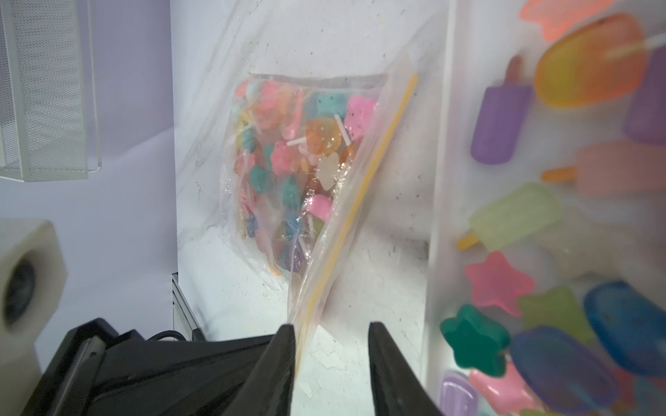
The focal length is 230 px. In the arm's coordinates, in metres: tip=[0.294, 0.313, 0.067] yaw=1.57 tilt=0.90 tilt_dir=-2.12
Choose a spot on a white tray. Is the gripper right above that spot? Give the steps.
White tray: at (489, 35)
Spot straight below the gripper: (397, 298)
Gap right in the image ≈ 0.042 m
Gap up in the image ≈ 0.111 m
Image right, in the arm's axes = (cos(yaw), sin(yaw)) = (cos(1.57), sin(1.57)) = (0.001, 1.000)
Image up, in the arm's axes = (-sin(yaw), cos(yaw)) = (-1.000, 0.001)
Move = gap right * image right + gap up * image up = 0.042 * (0.001, 1.000) + 0.111 * (-1.000, 0.001) = (-0.111, 0.042) m
Target = tip + move = (0.294, 0.313) + (-0.111, 0.042) = (0.183, 0.355) m
Length of the move = sqrt((-0.111)^2 + 0.042^2) = 0.119 m
Lined up (within 0.02 m)? 0.119 >= 0.02, so no
